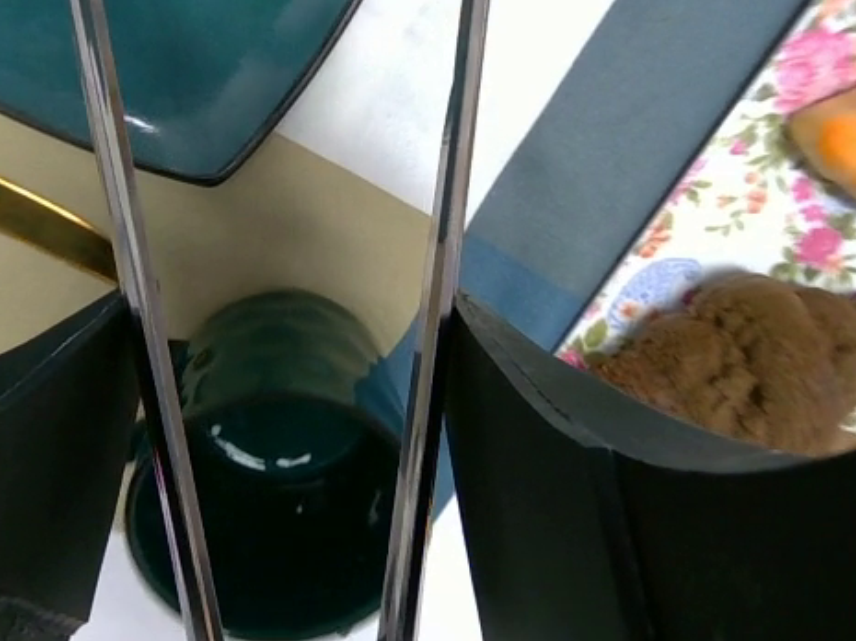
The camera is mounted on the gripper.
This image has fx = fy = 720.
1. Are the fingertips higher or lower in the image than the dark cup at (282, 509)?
higher
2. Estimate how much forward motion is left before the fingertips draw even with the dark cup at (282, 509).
0.008 m
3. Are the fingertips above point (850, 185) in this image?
no
